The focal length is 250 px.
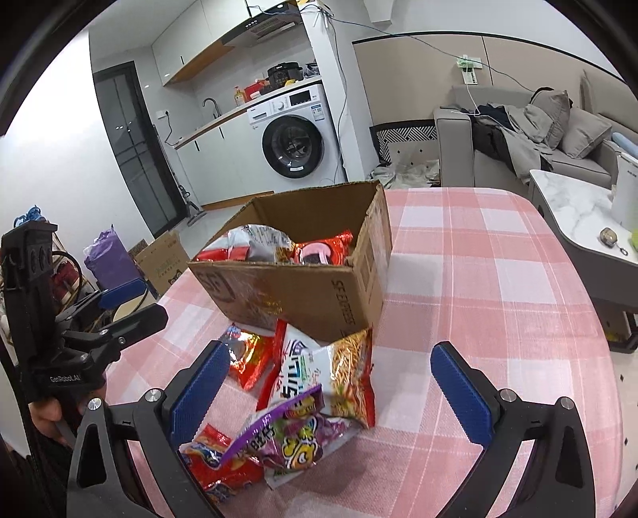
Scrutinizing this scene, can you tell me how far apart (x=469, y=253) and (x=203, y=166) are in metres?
2.652

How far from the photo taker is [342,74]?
1.191 m

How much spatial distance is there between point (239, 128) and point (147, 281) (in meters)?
1.423

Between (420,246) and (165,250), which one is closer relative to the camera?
(420,246)

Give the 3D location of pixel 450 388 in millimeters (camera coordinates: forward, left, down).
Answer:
(84, -49, 46)

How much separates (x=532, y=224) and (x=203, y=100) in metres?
3.258

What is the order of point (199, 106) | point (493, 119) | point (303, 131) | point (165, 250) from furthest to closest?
1. point (199, 106)
2. point (303, 131)
3. point (165, 250)
4. point (493, 119)

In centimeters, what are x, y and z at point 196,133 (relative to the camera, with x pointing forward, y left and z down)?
(189.3, 135.3, -143.8)

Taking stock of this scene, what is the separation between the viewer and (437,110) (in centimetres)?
130.3

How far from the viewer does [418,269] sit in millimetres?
298

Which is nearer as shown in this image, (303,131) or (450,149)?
(450,149)

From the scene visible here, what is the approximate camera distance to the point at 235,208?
7.583 feet

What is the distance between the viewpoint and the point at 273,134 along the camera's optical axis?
5.088ft

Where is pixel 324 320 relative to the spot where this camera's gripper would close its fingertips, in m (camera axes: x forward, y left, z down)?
(0.090, 0.007, 0.004)

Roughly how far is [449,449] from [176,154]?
3097mm

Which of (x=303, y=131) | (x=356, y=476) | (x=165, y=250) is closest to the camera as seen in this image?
(x=356, y=476)

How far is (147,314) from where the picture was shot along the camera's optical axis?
13.3 cm

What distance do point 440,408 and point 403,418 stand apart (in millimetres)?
32

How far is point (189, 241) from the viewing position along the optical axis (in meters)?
2.055

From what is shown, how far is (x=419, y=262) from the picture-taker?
0.308m

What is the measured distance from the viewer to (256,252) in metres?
0.222

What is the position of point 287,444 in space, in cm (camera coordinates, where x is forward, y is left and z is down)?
(13.2, 2.8, 11.0)

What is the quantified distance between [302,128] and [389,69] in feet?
3.056

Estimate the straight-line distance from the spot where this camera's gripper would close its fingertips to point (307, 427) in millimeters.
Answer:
66

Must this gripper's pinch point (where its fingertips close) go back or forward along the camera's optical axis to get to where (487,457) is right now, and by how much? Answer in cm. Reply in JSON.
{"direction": "back", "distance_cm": 9.0}

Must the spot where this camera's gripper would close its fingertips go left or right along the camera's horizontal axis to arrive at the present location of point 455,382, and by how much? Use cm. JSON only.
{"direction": "right", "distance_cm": 4.7}

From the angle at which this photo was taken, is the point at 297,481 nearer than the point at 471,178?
Yes
